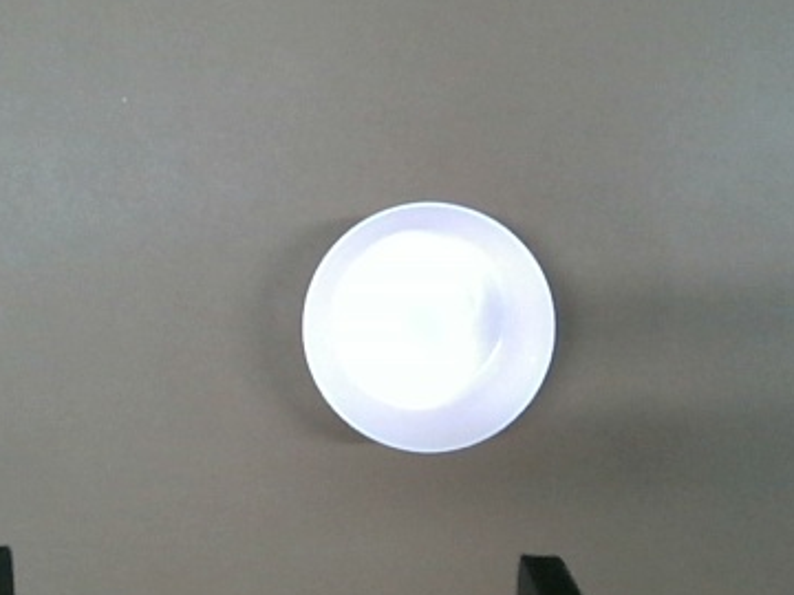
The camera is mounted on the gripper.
> Planning a pinch grasp on the white bowl at <428, 309>: how wide is it (metres)?
0.121m
> What's the camera depth reading for the white bowl at <428, 309> (metres)?
0.444m
